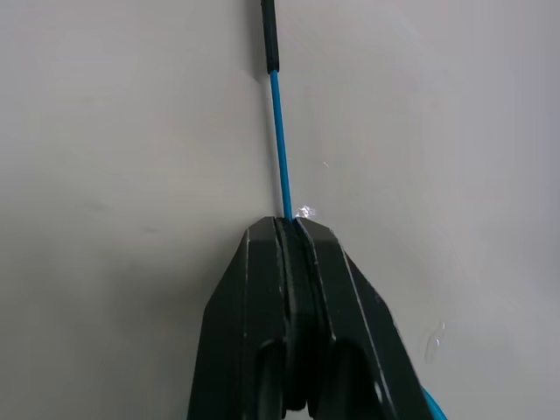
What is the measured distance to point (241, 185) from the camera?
99 mm

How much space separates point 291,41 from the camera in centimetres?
10.6

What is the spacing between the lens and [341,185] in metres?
0.107

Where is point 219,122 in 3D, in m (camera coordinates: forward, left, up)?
(0.100, 0.016, 0.025)

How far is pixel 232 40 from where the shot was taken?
0.102 m

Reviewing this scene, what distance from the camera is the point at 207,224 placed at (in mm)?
96

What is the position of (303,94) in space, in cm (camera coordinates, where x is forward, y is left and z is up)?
(10.6, -0.9, 3.5)

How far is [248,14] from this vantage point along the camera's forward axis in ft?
0.337

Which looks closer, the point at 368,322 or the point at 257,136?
the point at 368,322

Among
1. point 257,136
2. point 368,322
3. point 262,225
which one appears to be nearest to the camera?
point 368,322

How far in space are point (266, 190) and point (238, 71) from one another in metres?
0.036

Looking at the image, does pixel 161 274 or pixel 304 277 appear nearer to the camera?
pixel 304 277

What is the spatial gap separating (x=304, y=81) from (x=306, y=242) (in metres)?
0.057

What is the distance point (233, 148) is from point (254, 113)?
0.48 inches

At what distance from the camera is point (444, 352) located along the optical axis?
11.5 centimetres

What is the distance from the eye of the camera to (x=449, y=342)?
0.116 metres

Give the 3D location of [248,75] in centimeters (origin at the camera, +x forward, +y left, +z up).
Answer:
(10.2, 0.8, 3.9)

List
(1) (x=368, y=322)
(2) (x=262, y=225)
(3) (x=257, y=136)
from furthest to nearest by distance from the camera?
(3) (x=257, y=136)
(2) (x=262, y=225)
(1) (x=368, y=322)

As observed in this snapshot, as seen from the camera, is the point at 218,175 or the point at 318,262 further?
the point at 218,175

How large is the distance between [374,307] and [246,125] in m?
0.063

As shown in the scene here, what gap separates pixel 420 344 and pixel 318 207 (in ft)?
0.193

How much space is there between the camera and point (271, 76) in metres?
0.098
